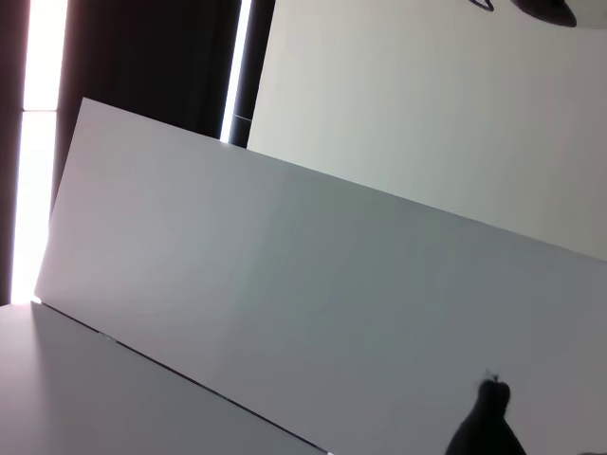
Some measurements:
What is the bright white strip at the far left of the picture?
A strip of bright light
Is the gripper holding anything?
No, the gripper does not appear to be holding anything.
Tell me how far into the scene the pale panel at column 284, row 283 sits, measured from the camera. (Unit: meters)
About 0.87 m.
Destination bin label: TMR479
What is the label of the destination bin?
The destination bin label is TMR479.
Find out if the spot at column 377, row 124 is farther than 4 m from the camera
No.
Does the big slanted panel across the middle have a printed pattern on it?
No, its surface looks plain and smooth, with no printed pattern.
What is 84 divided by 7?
12
